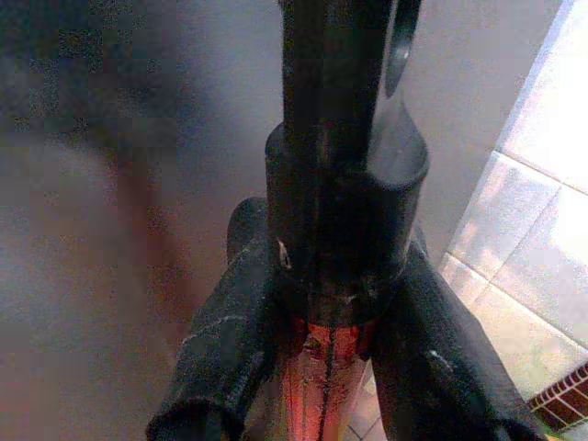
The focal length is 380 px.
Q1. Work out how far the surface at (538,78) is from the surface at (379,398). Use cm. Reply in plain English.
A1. About 48.5 centimetres apart.

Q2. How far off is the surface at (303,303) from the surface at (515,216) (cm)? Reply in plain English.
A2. That's roughly 56.6 centimetres.

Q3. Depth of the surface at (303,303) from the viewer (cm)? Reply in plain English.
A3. Roughly 6.5 centimetres.

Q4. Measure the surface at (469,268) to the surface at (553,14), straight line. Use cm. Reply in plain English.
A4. Just about 40.2 centimetres.

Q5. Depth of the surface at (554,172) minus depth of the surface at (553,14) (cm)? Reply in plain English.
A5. The surface at (554,172) is farther by 7.9 centimetres.

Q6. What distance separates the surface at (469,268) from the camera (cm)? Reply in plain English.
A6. About 64.6 centimetres.

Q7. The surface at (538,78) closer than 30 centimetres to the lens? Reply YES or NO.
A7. NO

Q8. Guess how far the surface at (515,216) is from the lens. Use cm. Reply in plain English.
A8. I'd estimate 53.1 centimetres.

